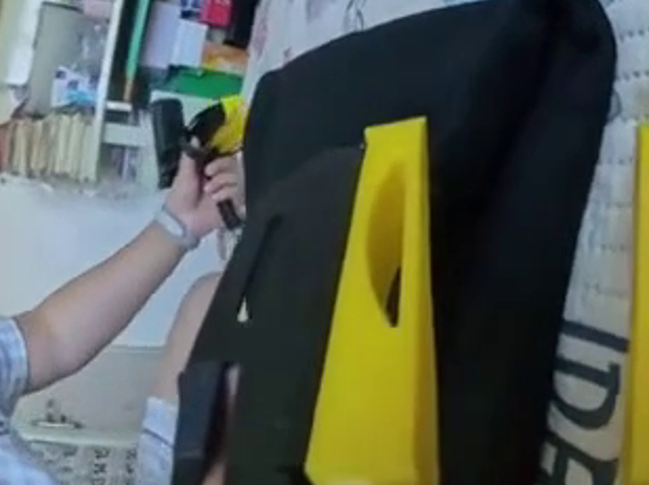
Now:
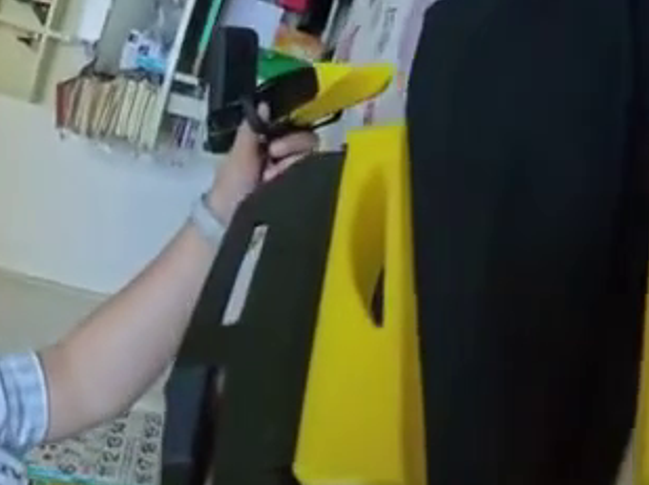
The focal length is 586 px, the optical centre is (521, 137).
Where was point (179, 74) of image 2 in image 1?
[111, 103]
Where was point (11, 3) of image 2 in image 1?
out of view
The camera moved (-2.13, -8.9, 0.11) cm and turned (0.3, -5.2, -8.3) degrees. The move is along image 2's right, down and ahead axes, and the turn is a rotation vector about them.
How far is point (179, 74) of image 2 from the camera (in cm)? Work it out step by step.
Same point in image 1: (111, 103)
Lens distortion: too large to triangulate
Depth by eye ≈ 208.6 cm
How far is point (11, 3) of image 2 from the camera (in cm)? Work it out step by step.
Same point in image 1: out of view, so can't triangulate
Depth by eye ≈ 195.5 cm
